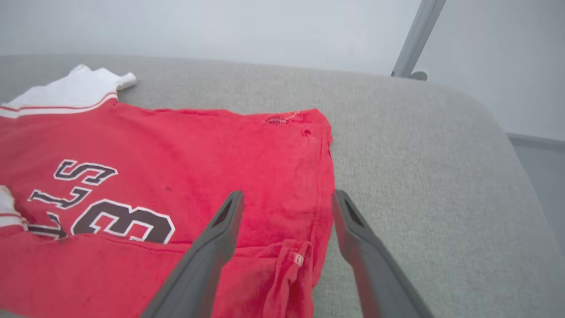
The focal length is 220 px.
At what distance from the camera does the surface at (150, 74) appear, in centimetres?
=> 34.6 cm
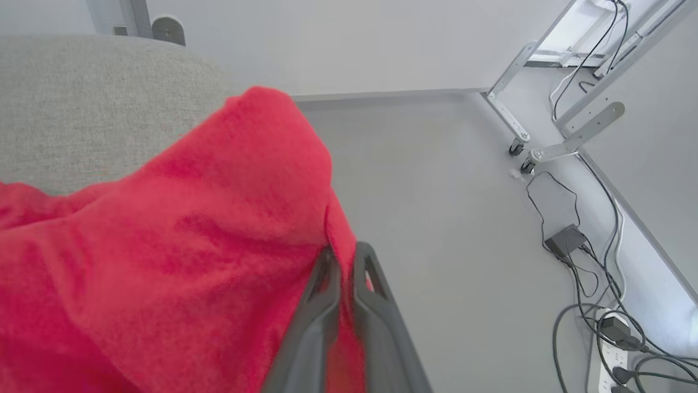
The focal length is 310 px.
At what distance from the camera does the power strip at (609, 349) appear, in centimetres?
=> 54.3 cm
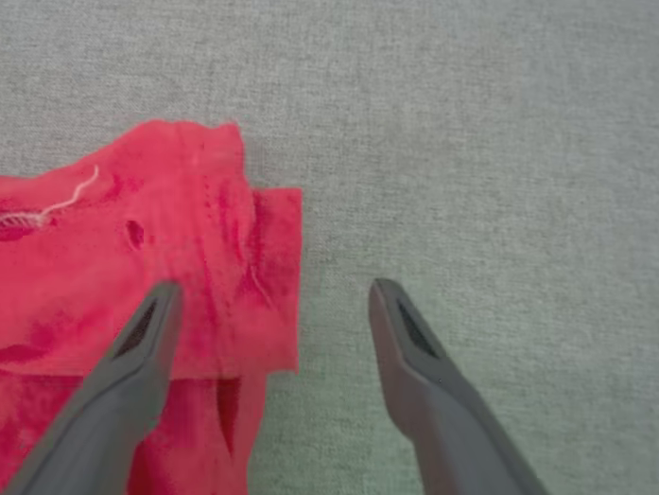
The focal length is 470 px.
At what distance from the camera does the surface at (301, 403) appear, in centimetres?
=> 14.1 cm
